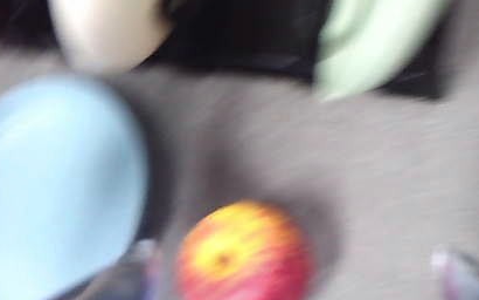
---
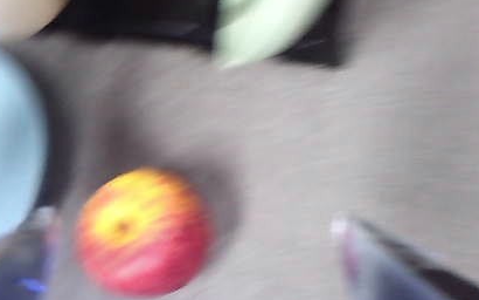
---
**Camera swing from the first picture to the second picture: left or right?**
right

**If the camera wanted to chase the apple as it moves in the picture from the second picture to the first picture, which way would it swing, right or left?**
right

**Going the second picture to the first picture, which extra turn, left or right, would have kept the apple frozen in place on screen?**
right

